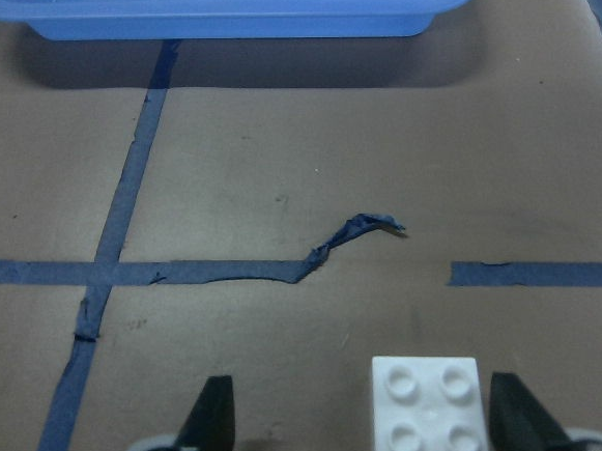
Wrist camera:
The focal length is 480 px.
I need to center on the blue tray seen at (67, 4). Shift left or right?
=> Left
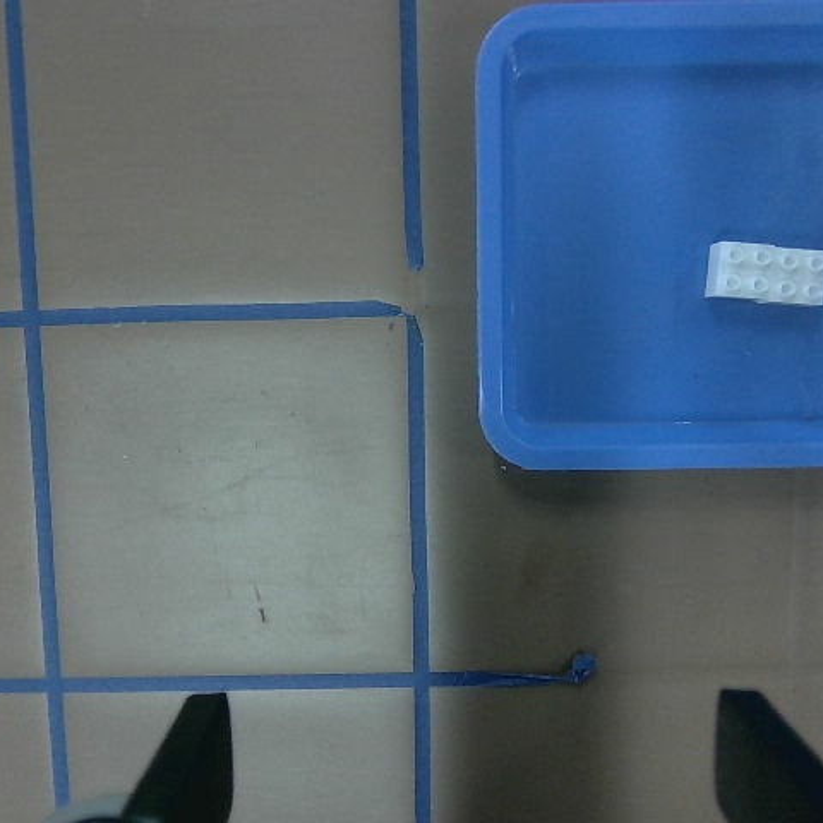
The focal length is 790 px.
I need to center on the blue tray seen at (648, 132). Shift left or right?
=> Right
